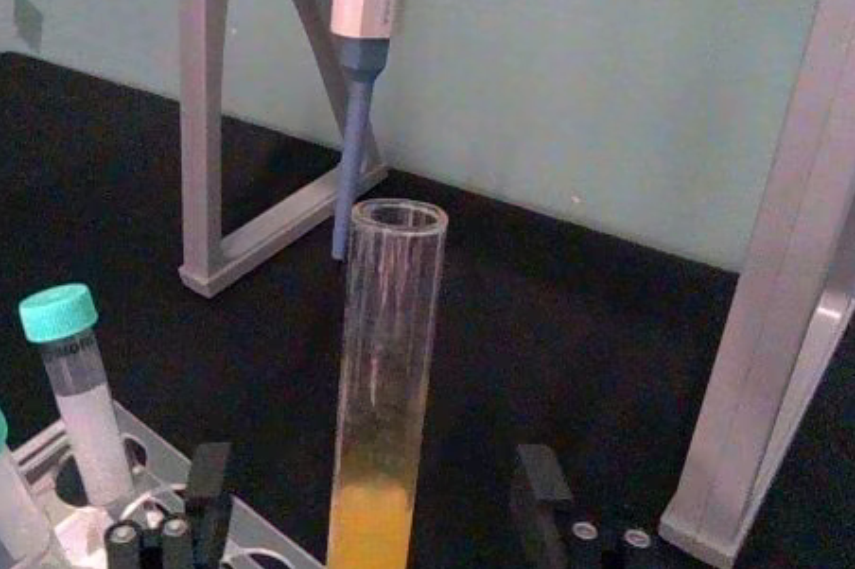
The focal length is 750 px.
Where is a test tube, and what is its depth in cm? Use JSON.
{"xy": [55, 316], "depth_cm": 22.4}
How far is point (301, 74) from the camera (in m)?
0.56
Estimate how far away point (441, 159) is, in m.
0.50
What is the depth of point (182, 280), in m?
0.44
